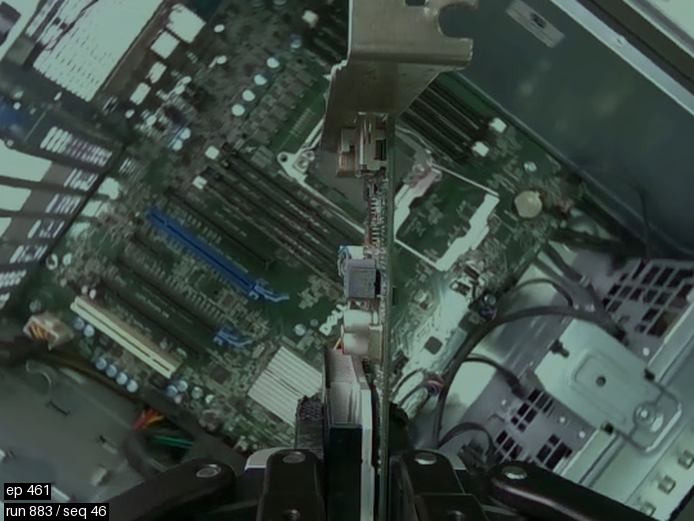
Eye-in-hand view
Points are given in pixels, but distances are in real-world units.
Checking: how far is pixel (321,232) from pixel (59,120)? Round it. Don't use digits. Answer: Seven inches.
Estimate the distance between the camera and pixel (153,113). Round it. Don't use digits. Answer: Fourteen inches.
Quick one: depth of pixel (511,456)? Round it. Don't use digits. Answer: Fourteen inches.
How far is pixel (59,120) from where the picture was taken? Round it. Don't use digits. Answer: Ten inches.
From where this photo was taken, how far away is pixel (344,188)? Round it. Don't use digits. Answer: Fourteen inches.
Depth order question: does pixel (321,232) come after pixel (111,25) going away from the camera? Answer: Yes.
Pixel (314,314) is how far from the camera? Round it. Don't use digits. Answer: Fifteen inches.
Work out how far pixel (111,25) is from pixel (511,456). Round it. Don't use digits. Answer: Fifteen inches.
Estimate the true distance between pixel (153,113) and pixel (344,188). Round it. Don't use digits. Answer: Six inches.
